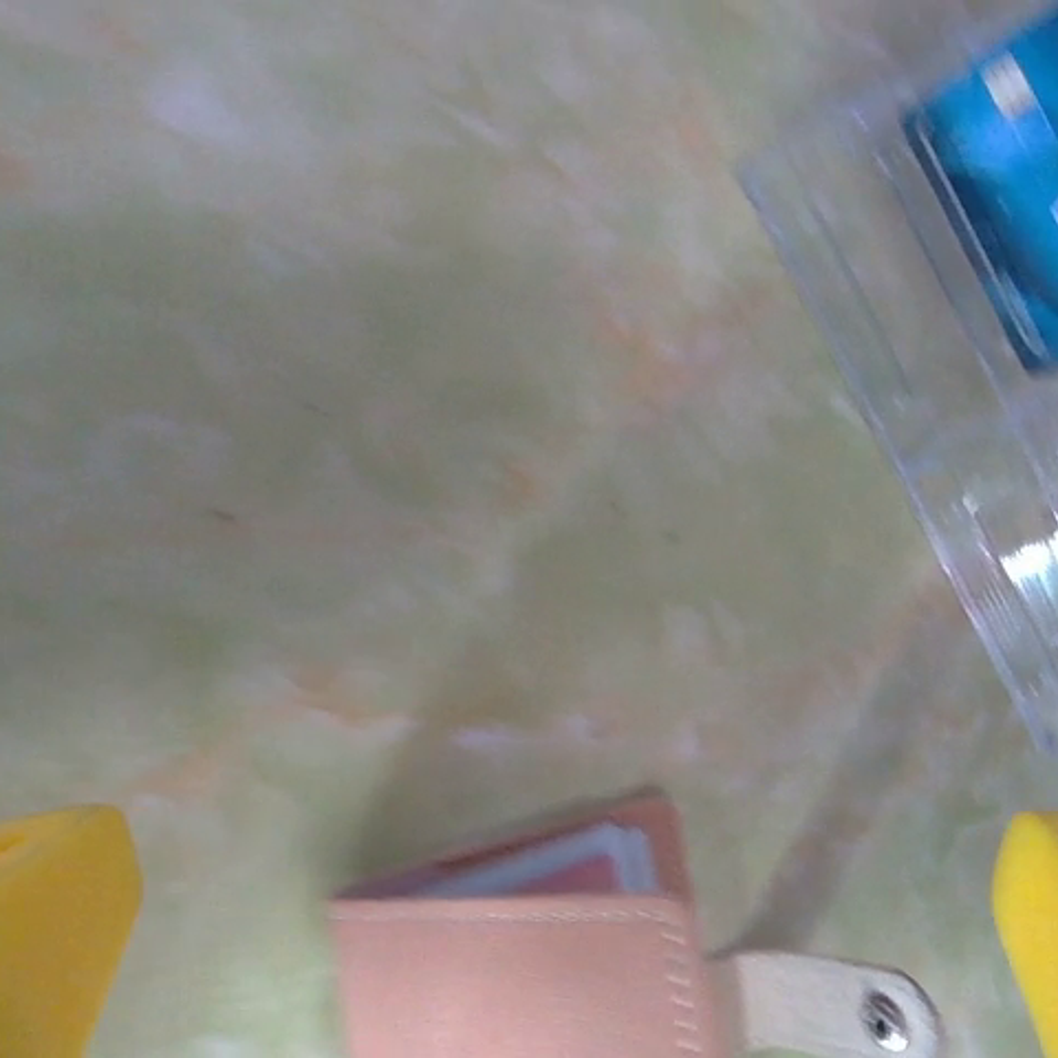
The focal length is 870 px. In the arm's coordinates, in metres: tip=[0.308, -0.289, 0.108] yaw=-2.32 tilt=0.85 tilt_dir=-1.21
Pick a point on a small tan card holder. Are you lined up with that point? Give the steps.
Small tan card holder: at (556, 946)
Where the gripper would land, going straight down: (356, 764)
Error right in the image ≈ 0.041 m
Error up in the image ≈ -0.035 m
Image right, in the arm's axes = (cos(yaw), sin(yaw)) = (cos(-2.32), sin(-2.32)) = (-0.681, -0.732)
Image up, in the arm's axes = (-sin(yaw), cos(yaw)) = (0.732, -0.681)
Move = error right × image right + error up × image up = 0.041 × (-0.681, -0.732) + (-0.035) × (0.732, -0.681) = (-0.054, -0.006) m
Target = tip + move = (0.308, -0.289) + (-0.054, -0.006) = (0.254, -0.295) m
Length of the move = √((-0.054)² + (-0.006)²) = 0.054 m
Lined up (within 0.02 m)? 0.054 ≥ 0.02, so no
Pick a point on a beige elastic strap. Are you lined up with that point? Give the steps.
Beige elastic strap: at (825, 1008)
Where the gripper would land, going straight down: (356, 764)
Error right in the image ≈ 0.102 m
Error up in the image ≈ -0.051 m
Image right, in the arm's axes = (cos(yaw), sin(yaw)) = (cos(-2.32), sin(-2.32)) = (-0.681, -0.732)
Image up, in the arm's axes = (-sin(yaw), cos(yaw)) = (0.732, -0.681)
Move = error right × image right + error up × image up = 0.102 × (-0.681, -0.732) + (-0.051) × (0.732, -0.681) = (-0.107, -0.040) m
Target = tip + move = (0.308, -0.289) + (-0.107, -0.040) = (0.201, -0.329) m
Length of the move = √((-0.107)² + (-0.040)²) = 0.114 m
Lined up (within 0.02 m)? 0.114 ≥ 0.02, so no
